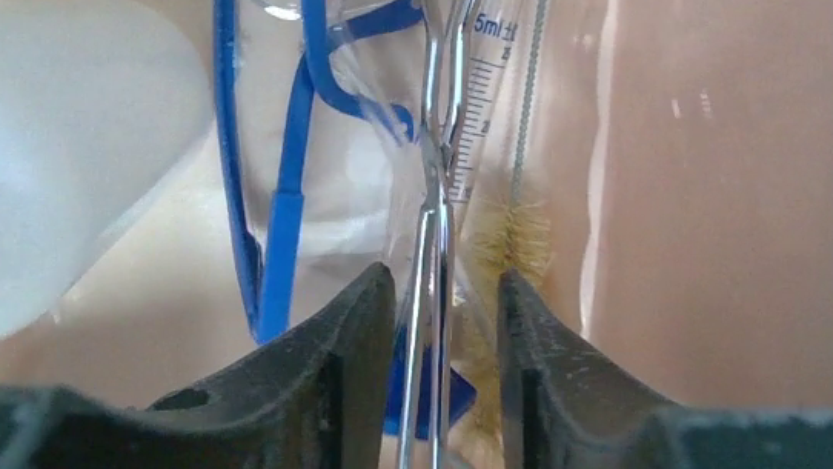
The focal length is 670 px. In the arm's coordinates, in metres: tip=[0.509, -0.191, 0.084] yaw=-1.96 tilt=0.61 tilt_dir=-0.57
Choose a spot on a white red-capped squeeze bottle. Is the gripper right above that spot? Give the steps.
White red-capped squeeze bottle: at (23, 163)
Going straight down, the gripper lands at: (437, 228)
Offset right in the image ~ -0.070 m
Offset up in the image ~ 0.034 m
Image right, in the arm's axes = (cos(yaw), sin(yaw)) = (cos(-1.96), sin(-1.96)) = (-0.379, -0.925)
Image up, in the arm's axes = (-sin(yaw), cos(yaw)) = (0.925, -0.379)
Move = offset right * image right + offset up * image up = -0.070 * (-0.379, -0.925) + 0.034 * (0.925, -0.379) = (0.058, 0.052) m
New position = tip + move = (0.509, -0.191) + (0.058, 0.052) = (0.567, -0.139) m
Length of the move = sqrt(0.058**2 + 0.052**2) = 0.078 m
Lined up (within 0.02 m)? 0.078 >= 0.02, so no
